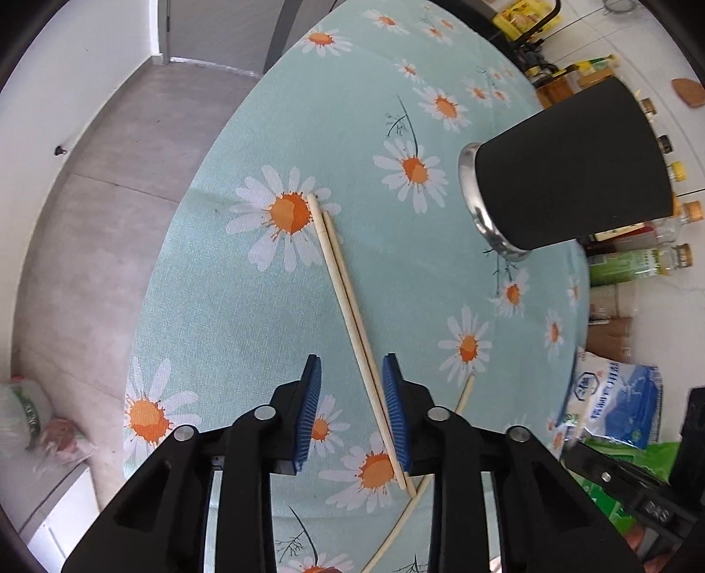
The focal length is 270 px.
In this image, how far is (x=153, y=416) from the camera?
9.7 centimetres

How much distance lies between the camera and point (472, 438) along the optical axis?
0.209ft

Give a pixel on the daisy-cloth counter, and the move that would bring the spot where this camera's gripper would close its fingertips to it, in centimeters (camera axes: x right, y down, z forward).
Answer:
(247, 309), offset (-5.1, -2.8, -0.7)

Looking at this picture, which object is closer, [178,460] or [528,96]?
[178,460]

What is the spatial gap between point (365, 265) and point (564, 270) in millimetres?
286

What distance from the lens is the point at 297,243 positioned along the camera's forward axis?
0.450 ft

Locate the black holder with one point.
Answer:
(573,168)

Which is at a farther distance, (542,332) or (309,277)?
(542,332)

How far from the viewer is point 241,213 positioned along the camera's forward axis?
0.126 m

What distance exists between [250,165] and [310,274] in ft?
0.230

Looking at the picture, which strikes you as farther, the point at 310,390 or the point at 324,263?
the point at 324,263

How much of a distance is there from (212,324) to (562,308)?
1.144 ft

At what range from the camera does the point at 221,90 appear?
0.929 meters

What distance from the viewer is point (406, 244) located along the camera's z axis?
166 mm

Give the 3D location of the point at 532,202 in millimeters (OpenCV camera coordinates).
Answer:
(127, -66, 156)

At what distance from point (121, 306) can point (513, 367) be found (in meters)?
1.133

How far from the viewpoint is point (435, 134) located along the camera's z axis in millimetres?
192

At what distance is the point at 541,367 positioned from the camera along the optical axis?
226 mm

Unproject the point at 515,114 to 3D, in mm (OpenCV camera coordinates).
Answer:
(234, -262, 279)
